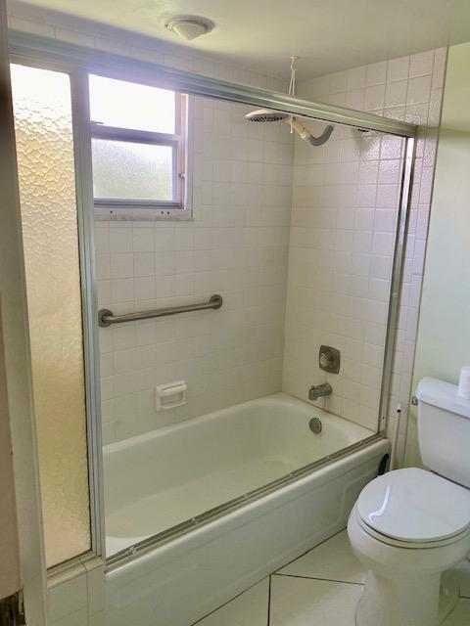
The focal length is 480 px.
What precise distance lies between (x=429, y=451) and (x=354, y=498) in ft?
1.62

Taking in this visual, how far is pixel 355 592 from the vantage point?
1.92 meters

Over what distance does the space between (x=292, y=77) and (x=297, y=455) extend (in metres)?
1.98

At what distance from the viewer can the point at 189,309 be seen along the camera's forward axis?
93.7 inches

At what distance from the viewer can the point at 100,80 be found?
200 centimetres

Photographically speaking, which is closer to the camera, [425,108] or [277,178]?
[425,108]

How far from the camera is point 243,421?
2.72m

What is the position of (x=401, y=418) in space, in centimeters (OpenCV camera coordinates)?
(82, 51, 233)

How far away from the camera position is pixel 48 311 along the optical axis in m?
1.19

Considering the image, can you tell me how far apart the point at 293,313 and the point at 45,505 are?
71.2 inches

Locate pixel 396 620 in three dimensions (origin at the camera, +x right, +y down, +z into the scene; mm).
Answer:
(571, 1092, 1692)

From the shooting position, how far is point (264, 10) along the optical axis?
1603 mm

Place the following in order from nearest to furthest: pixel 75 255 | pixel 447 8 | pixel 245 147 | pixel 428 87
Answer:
1. pixel 75 255
2. pixel 447 8
3. pixel 428 87
4. pixel 245 147

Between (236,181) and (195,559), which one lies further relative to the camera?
(236,181)

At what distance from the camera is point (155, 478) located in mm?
2389

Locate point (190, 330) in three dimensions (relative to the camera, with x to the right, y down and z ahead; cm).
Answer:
(-23, 9, 247)

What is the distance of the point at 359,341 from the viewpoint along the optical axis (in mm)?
2457

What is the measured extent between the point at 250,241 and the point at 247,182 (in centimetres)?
31

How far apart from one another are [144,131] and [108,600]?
1.83m

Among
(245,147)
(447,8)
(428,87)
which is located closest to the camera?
(447,8)

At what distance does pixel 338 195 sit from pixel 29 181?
5.68ft

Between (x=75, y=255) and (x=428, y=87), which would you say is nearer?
(x=75, y=255)

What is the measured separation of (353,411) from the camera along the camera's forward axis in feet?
8.27
